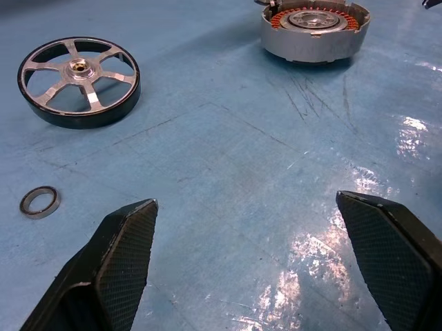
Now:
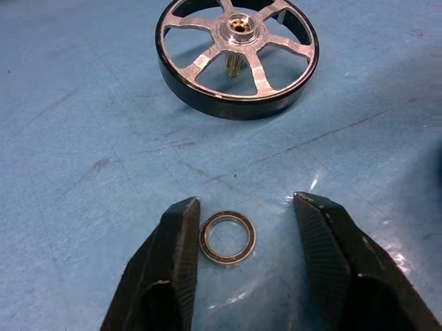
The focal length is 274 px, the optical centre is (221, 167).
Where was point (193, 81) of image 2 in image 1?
[44, 105]
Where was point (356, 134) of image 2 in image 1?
[161, 129]
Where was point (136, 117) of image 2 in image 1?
[11, 135]
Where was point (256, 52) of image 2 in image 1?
[91, 83]
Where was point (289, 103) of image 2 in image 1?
[123, 114]
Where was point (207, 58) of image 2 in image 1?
[55, 89]
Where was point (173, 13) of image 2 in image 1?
[32, 60]
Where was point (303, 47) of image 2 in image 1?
[127, 78]
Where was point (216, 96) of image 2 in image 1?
[60, 114]
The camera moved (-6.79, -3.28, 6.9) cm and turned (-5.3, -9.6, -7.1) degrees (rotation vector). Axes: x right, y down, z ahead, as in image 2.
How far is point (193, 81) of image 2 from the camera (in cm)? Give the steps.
Match in image 1: (44, 105)
Lens distortion: small
Without the rotation = (44, 105) rotated by (5.3, 9.6, 7.1) degrees = (109, 67)
Parallax in x = 109 - 193 = -84 px
Pixels from centre = 109 - 221 = -112 px
Depth = (focal length * move right - pixels from centre * move ahead) / parallax = (274 * (-6.79) - (-112) * 6.9) / (-84) = (-1860.46 - (-772.8)) / (-84) = -1087.66 / (-84) = 12.9 cm
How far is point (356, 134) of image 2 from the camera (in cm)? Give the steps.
Match in image 1: (161, 129)
Lens distortion: small
Without the rotation = (161, 129) rotated by (5.3, 9.6, 7.1) degrees = (214, 100)
Parallax in x = 214 - 356 = -142 px
Pixels from centre = 214 - 221 = -7 px
Depth = (focal length * move right - pixels from centre * move ahead) / parallax = (274 * (-6.79) - (-7) * 6.9) / (-142) = (-1860.46 - (-48.3)) / (-142) = -1812.16 / (-142) = 12.8 cm
